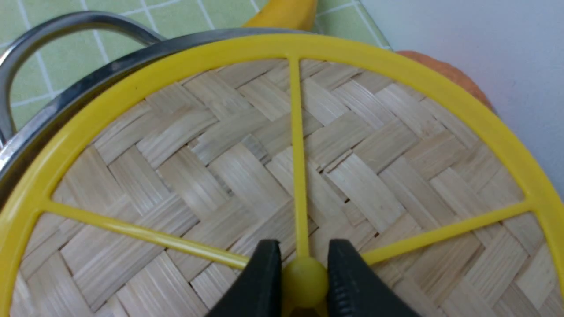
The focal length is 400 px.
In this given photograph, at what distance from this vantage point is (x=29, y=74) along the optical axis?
0.281m

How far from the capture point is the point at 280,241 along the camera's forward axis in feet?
0.408

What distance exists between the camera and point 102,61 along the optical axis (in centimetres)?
29.3

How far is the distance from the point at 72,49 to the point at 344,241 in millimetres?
272

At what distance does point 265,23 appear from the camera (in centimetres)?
28.9

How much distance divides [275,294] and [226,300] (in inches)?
0.57

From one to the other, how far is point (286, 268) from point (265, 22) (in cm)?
22.3

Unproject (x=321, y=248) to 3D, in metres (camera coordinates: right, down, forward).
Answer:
(0.009, 0.025, 0.122)

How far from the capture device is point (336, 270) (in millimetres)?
99

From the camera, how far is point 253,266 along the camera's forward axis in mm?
98

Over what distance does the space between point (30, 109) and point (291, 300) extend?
25.1 centimetres

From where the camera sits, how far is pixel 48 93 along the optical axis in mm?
277

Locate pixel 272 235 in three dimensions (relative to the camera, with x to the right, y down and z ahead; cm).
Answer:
(-0.6, 2.2, 12.6)

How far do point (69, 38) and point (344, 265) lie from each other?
11.49 inches

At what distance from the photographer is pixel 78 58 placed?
0.291 m

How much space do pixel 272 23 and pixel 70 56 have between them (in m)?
0.149

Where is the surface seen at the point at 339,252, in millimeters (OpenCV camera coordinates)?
(13, 23, 104)

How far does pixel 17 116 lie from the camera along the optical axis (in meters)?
0.268
